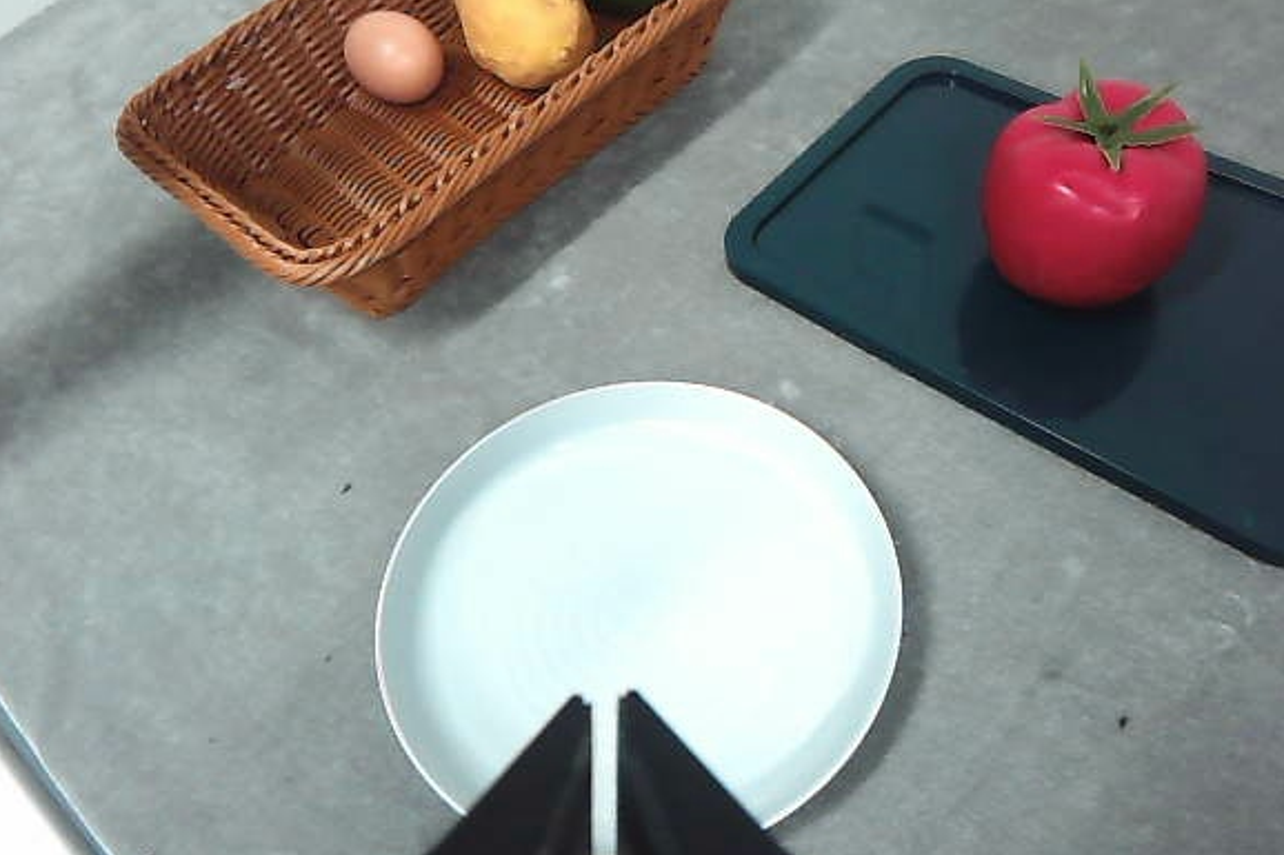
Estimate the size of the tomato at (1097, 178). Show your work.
Physical span ≈ 8.2 cm
Edge pixels: (1059, 303), (1126, 84)
Apparent span = √((1126 - 1059)² + (303 - 84)²) = 229 px
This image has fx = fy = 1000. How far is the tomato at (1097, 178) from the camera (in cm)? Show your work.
Distance from the camera = focal length × physical span / apparent span = 1000 × 8.2 / 229 = 35.8 cm
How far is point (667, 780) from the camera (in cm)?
9.7
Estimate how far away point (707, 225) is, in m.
0.466
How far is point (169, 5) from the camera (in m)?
0.660
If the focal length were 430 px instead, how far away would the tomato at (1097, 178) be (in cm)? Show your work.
Distance from the camera = focal length × physical span / apparent span = 430 × 8.2 / 229 = 15.4 cm
